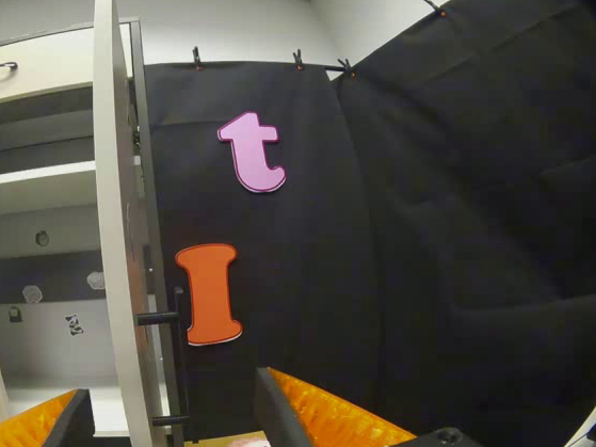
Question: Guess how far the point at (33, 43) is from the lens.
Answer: 40.8 centimeters

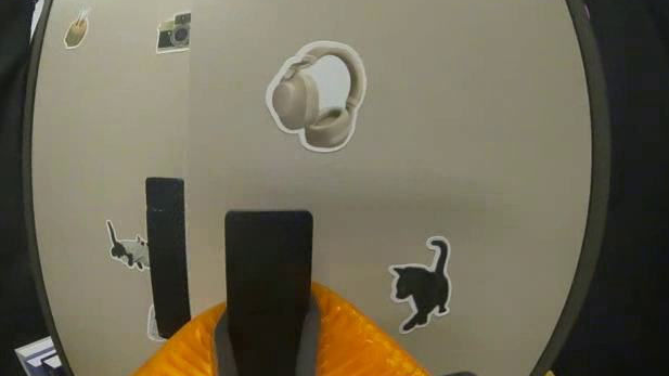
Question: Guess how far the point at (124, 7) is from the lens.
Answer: 24.4 centimeters

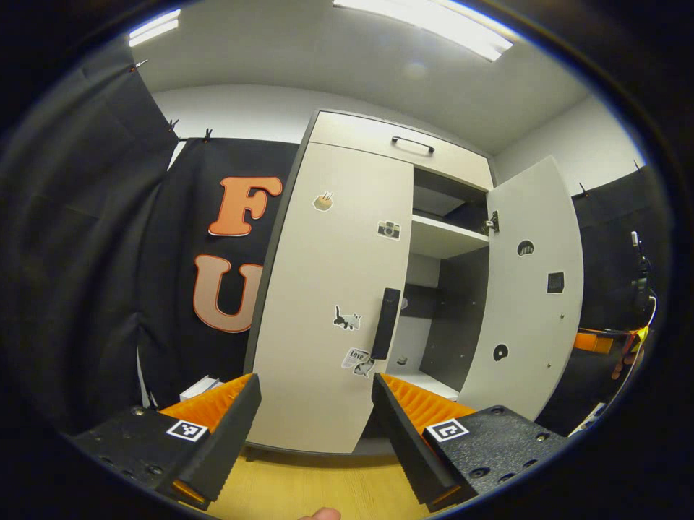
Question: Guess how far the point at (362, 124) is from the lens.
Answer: 52.2 centimeters

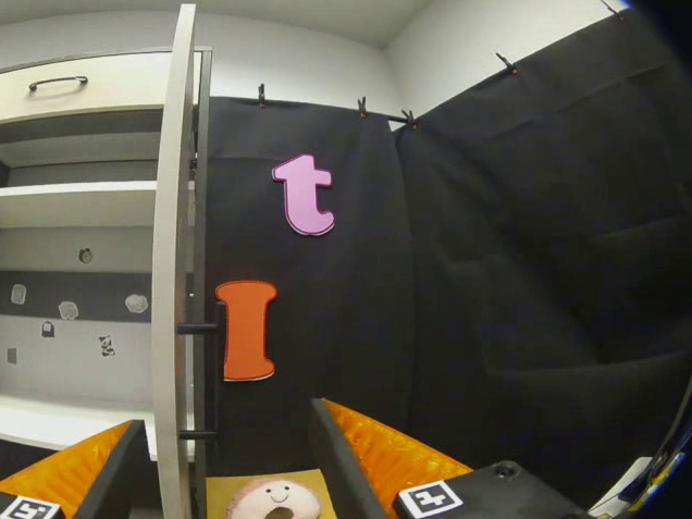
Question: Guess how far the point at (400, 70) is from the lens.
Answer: 212.8 centimeters

